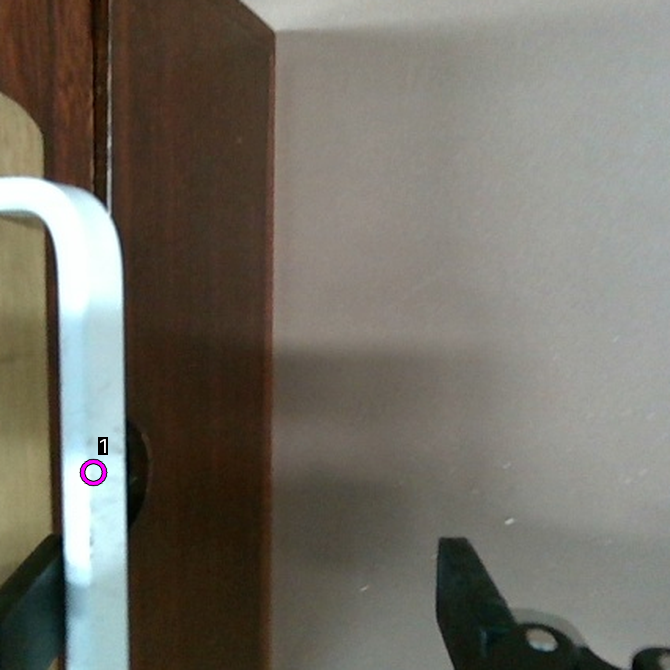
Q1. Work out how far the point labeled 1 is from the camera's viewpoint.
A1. 128 mm.

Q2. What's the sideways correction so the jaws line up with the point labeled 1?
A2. Left by 32 mm.

